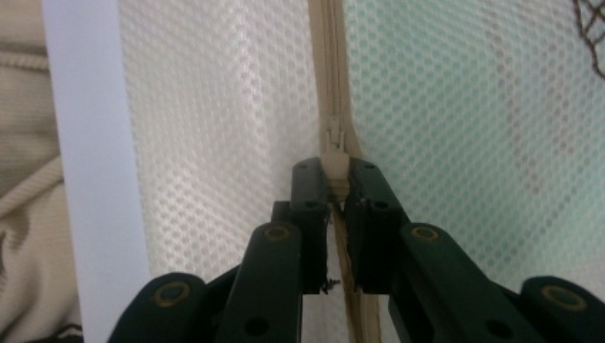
<question>Given the sleeve at (22, 215) and the slider at (333, 135), return the one closer to the camera.</question>
<answer>The slider sits closer.</answer>
<question>Give me the depth of the surface at (86, 212).</question>
<answer>The depth is 12.8 centimetres.</answer>
<question>Does the surface at (213, 243) fall at a range of less than 30 centimetres from the camera? Write 1 for yes and 0 for no.</question>
<answer>1</answer>
<question>What's the distance from my viewpoint to the zipper at (327, 57)?</question>
<answer>The zipper at (327, 57) sits about 11.5 centimetres away.</answer>
<question>Distance from camera to the surface at (413, 92): does it exceed 7 centimetres? Write 1 for yes and 0 for no.</question>
<answer>1</answer>
<question>Estimate the real-world distance between the sleeve at (22, 215) and the slider at (333, 135).</question>
<answer>Best guess: 20.4 centimetres.</answer>
<question>Q: distance between the zipper at (327, 57) and the surface at (147, 43)?</question>
<answer>Looks like 7.1 centimetres.</answer>
<question>What's the camera depth reading for the surface at (558, 32)?</question>
<answer>Maybe 12.4 centimetres.</answer>
